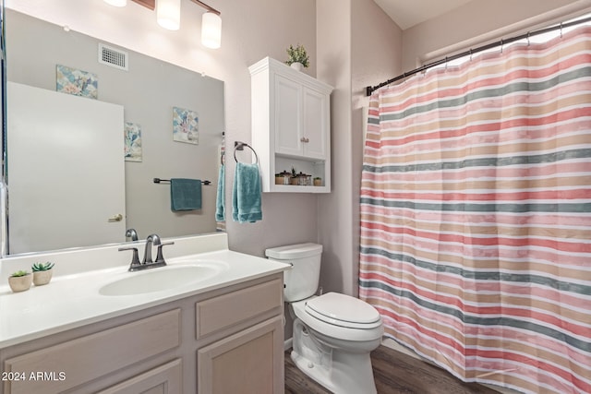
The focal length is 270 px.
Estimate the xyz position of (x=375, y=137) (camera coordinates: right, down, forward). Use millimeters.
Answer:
(599, -443, 2012)

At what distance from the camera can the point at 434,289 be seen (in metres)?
1.69

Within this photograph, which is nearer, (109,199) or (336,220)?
(109,199)

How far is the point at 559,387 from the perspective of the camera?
1.30 meters

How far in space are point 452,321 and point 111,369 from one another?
5.58 ft

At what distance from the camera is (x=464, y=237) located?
1.54 meters

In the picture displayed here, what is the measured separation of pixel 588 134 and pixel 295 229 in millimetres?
1657

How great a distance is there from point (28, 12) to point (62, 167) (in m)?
0.59

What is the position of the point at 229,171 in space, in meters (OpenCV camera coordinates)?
(-0.40, -0.16, 1.63)

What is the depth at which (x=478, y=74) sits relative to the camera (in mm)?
1515

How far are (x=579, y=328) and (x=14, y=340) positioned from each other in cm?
204

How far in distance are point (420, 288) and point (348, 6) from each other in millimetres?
2066

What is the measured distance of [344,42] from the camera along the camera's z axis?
203 centimetres

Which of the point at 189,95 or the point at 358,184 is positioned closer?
the point at 189,95

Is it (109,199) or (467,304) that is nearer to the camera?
(109,199)

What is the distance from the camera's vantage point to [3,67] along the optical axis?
0.98m

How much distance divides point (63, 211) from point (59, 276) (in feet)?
0.84

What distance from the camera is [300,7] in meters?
2.11

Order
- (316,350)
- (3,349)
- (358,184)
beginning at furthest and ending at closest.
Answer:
(358,184)
(316,350)
(3,349)

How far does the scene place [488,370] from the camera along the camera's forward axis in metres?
1.49

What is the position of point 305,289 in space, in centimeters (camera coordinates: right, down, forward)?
(7, 63, 182)

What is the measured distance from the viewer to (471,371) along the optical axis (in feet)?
4.94

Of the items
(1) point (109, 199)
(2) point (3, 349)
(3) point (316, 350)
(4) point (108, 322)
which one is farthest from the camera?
(3) point (316, 350)
